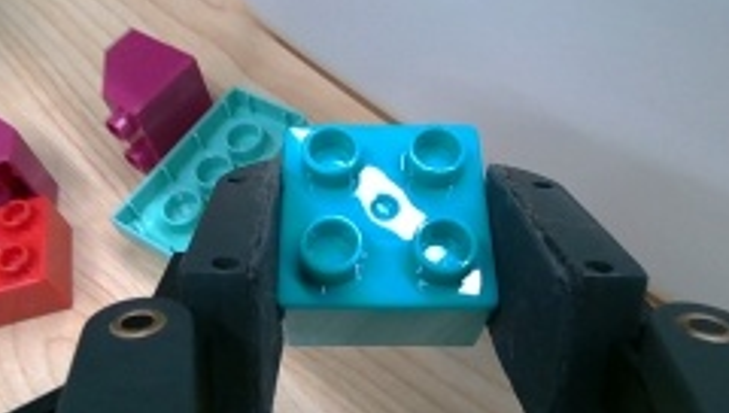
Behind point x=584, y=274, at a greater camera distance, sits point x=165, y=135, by 141 millimetres.
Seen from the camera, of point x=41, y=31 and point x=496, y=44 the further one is point x=41, y=31.
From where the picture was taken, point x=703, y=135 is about 125 millimetres away.
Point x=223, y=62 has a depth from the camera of 255 millimetres.
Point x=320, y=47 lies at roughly 222 millimetres from the camera.
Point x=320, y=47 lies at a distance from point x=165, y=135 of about 60 millimetres.
